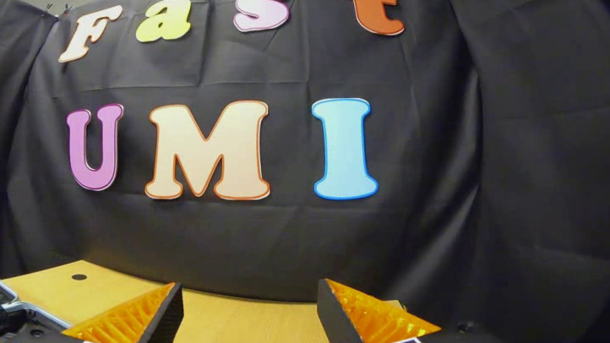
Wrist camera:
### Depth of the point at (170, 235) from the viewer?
Measured from the camera, the point at (170, 235) is 68.4 cm away.

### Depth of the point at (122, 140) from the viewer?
Measured from the camera, the point at (122, 140) is 67.9 cm away.

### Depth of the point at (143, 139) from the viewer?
Measured from the camera, the point at (143, 139) is 68.6 cm away.

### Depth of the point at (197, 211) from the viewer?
Measured from the camera, the point at (197, 211) is 69.1 cm away.

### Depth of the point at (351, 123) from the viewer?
Measured from the camera, the point at (351, 123) is 72.6 cm away.

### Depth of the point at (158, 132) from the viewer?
Measured from the camera, the point at (158, 132) is 69.2 cm away.

